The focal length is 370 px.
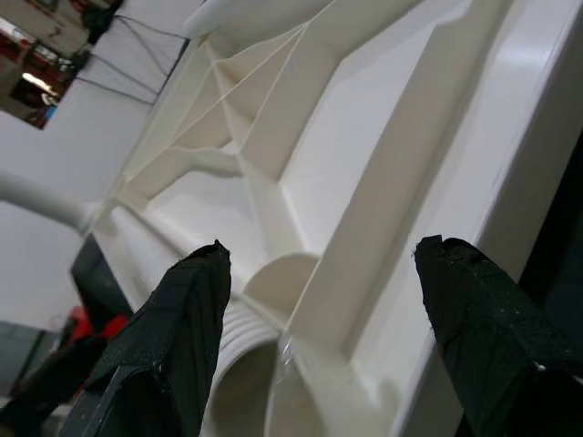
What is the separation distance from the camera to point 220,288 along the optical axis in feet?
0.313

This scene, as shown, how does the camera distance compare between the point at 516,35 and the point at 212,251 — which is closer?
the point at 212,251

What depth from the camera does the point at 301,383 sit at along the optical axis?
0.371 feet

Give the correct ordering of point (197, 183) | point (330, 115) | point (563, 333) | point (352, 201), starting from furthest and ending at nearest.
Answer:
point (197, 183), point (330, 115), point (352, 201), point (563, 333)

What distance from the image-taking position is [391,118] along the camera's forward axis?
150 mm

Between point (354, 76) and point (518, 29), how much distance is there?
9.3cm

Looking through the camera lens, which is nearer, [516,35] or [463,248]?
[463,248]

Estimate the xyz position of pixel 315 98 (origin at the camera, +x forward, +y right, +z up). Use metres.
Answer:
(0.246, 0.016, 0.076)

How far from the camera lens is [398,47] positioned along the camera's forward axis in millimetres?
202

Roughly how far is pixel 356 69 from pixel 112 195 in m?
0.331

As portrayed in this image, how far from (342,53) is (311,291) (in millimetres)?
176

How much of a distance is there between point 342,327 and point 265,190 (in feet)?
0.348

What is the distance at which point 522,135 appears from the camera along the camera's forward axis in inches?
4.41

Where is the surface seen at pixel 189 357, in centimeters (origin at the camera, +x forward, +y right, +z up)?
(7.1, -2.0, -2.8)

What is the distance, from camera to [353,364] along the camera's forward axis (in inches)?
5.52

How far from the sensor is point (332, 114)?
0.746ft

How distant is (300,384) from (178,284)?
2.33 inches

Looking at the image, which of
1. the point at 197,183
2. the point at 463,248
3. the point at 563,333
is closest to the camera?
the point at 563,333

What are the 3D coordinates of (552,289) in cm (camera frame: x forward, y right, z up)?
(11.5, 8.3, -2.5)

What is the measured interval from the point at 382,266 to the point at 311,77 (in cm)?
14.7

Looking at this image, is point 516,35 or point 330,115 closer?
point 516,35

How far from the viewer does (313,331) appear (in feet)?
0.447

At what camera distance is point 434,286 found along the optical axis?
9.1cm
